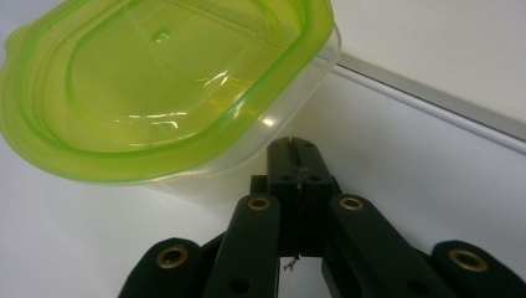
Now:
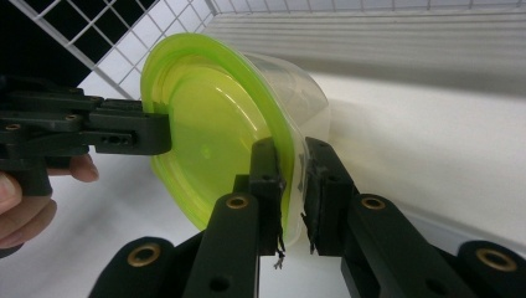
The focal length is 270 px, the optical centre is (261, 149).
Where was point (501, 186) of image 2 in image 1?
[505, 71]
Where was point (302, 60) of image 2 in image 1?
out of view
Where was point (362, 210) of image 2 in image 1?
on the gripper
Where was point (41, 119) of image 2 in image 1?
moved
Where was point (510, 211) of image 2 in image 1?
[509, 92]
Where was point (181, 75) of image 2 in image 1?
out of view
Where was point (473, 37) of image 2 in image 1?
out of view
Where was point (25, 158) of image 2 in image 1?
moved
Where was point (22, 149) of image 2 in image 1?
moved
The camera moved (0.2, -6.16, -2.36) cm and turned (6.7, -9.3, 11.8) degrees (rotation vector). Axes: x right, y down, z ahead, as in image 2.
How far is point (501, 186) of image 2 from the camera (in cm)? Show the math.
Match in image 1: (505, 71)
Lens distortion: small
Without the rotation = (505, 71) rotated by (-6.7, 9.3, -11.8) degrees = (563, 35)
Shift in y = 35 − 186 = -151 px
Pixels from centre = 35 − 149 = -114 px
Depth = (focal length × move down − pixels from centre × move ahead) / shift = (270 × (-6.16) − (-114) × (-2.36)) / (-151) = (-1663.2 − 269.04) / (-151) = -1932.24 / (-151) = 12.8 cm
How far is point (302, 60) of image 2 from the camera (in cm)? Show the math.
Match in image 1: out of view, so can't triangulate
Depth ≈ 22.7 cm
